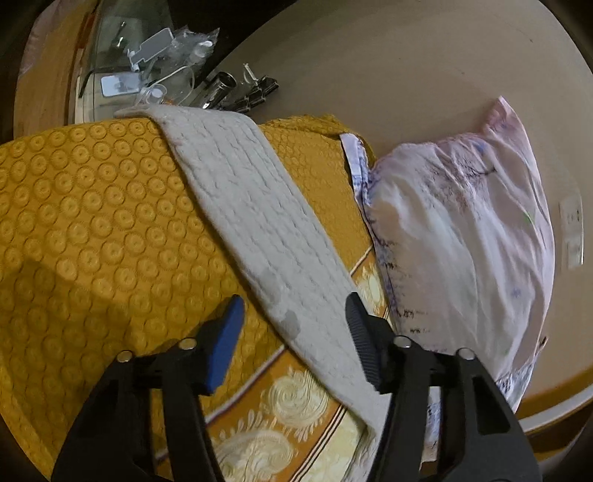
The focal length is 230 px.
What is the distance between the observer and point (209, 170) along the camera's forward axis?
118 millimetres

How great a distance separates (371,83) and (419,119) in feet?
0.402

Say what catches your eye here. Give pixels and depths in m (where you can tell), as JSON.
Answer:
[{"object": "glass side table", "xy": [106, 52]}, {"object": "floral pillow", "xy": [463, 241], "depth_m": 0.246}, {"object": "yellow patterned bedspread", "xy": [93, 223]}]

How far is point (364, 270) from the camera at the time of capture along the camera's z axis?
28.5cm

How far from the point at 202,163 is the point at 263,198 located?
4.9cm

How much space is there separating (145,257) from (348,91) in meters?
0.484

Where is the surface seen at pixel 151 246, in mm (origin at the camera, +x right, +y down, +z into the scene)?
(-64, 3, 87)

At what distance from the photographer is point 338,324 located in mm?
181

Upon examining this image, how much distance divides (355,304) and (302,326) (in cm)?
5.4

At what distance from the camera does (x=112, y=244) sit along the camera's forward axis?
0.072 m

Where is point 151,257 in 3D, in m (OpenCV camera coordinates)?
(-0.063, 0.008, 0.086)

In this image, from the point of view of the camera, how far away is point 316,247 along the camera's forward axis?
185 mm

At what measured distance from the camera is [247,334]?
0.384ft

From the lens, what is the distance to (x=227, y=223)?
0.120 metres

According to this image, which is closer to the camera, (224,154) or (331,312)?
(224,154)

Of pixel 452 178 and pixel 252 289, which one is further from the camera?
pixel 452 178

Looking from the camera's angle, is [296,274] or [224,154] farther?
[296,274]

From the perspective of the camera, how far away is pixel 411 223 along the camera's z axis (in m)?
0.278
